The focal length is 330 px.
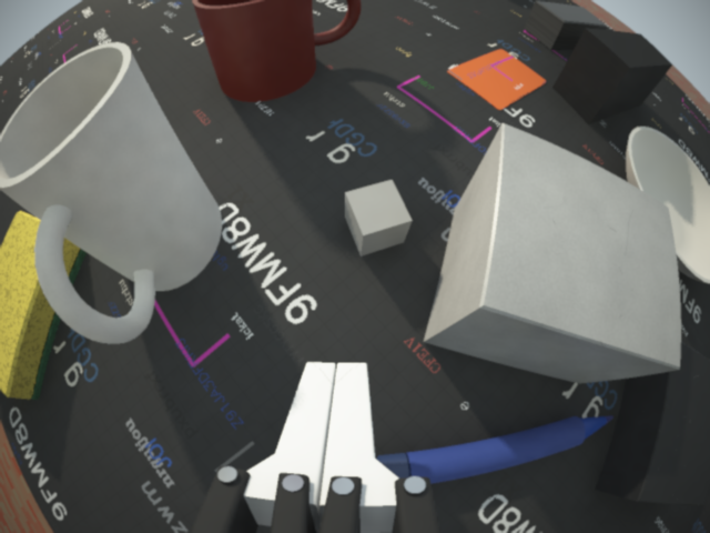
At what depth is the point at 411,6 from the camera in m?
0.265

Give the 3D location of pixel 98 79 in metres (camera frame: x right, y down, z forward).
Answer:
(-0.106, -0.077, 0.092)

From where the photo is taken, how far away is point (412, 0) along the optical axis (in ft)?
0.889

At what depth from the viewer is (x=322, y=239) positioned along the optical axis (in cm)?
16.7

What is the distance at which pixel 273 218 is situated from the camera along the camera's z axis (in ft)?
0.560

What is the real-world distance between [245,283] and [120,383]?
9.0 cm

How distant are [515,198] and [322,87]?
0.170m

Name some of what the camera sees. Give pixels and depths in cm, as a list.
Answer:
- sponge [27, 309]: 11.8 cm
- bowl [677, 192]: 18.6 cm
- marker [493, 451]: 11.9 cm
- block [376, 217]: 14.6 cm
- mug [107, 187]: 8.2 cm
- card [497, 78]: 22.3 cm

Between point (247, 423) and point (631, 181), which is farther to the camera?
point (631, 181)

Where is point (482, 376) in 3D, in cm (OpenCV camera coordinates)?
(6.1, 5.3, 14.5)

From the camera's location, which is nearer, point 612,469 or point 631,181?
point 612,469

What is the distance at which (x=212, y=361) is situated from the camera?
0.144 m

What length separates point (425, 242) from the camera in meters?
0.168

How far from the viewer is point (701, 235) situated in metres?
0.167

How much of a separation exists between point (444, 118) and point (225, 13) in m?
0.153

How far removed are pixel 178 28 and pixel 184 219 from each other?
0.943 ft

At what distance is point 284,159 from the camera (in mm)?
185
